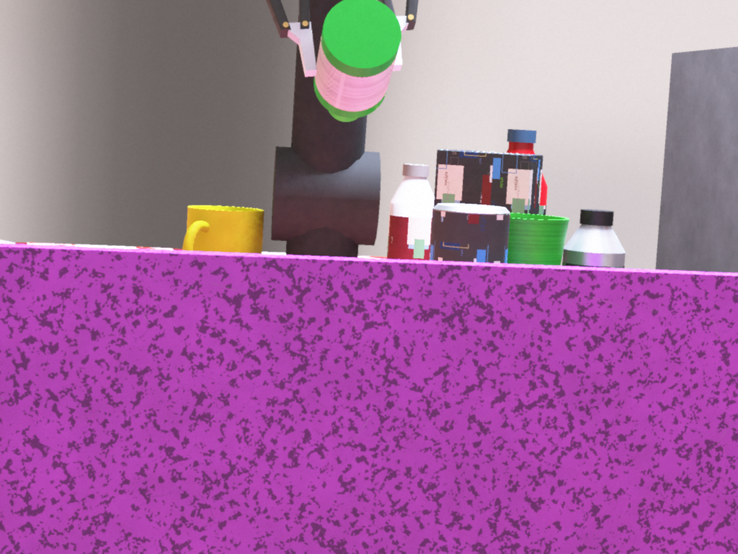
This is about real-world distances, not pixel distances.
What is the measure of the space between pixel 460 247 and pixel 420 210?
0.445 m

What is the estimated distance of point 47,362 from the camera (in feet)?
2.742

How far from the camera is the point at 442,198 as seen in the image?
4.819ft

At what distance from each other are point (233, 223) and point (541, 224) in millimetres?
345

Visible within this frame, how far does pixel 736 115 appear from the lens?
200.5 centimetres

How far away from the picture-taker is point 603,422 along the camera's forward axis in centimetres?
90.4

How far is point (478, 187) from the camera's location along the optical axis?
57.40 inches

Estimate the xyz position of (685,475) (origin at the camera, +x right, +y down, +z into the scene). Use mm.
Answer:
(194, 122, 918)

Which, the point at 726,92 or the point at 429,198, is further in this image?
the point at 726,92

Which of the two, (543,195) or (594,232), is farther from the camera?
(543,195)

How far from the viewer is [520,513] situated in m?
0.900

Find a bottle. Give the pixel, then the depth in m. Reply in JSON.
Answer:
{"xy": [356, 58], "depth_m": 1.088}

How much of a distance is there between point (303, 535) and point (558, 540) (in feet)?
0.513

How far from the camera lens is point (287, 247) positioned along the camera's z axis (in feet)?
4.896

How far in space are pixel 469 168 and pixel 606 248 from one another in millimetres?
181

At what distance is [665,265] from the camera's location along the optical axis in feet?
7.288

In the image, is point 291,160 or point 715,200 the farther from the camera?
point 715,200

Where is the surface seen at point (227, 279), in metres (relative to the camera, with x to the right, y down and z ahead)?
(-0.080, 0.001, 0.851)
